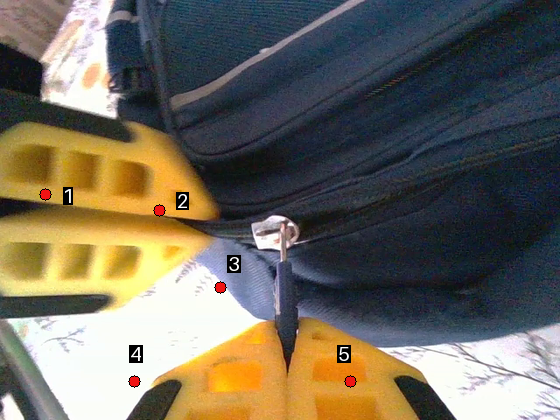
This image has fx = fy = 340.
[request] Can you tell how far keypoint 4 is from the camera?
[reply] 248 mm
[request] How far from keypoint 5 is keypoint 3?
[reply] 176 mm
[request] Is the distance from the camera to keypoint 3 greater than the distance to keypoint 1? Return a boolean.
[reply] true
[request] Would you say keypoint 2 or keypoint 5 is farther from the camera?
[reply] keypoint 2
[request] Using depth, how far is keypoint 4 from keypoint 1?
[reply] 212 mm
